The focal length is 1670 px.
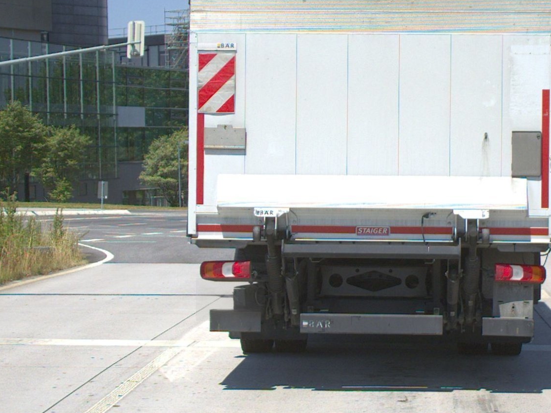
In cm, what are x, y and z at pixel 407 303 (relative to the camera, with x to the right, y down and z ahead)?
(92, 67, 1160)

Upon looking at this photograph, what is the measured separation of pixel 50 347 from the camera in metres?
15.0

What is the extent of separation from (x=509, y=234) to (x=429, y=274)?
0.72 m

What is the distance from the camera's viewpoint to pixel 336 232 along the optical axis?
1126cm

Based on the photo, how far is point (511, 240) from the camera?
11059 mm

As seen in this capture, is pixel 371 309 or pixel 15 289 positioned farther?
pixel 15 289

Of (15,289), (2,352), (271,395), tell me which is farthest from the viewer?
(15,289)

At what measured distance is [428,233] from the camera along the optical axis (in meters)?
11.2

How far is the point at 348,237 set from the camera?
11.2 meters

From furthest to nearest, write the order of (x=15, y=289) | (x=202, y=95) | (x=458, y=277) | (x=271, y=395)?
(x=15, y=289)
(x=458, y=277)
(x=271, y=395)
(x=202, y=95)

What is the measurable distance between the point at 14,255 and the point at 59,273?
63.6 inches

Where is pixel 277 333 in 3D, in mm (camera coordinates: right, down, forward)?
(19, 1025, 13589)

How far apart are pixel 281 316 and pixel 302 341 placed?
1914mm

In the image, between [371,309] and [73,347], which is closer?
[371,309]

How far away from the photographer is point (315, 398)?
11.6 m

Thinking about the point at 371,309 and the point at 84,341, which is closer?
the point at 371,309

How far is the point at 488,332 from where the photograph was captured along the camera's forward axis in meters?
11.6

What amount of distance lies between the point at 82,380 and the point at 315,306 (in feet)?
6.74

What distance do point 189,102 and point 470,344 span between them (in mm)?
3533

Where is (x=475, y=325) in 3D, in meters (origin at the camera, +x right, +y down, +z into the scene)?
(1.38, 0.82, 11.53)

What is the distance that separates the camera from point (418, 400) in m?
11.5

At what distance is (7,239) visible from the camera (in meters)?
25.6

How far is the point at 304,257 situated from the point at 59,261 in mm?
12702
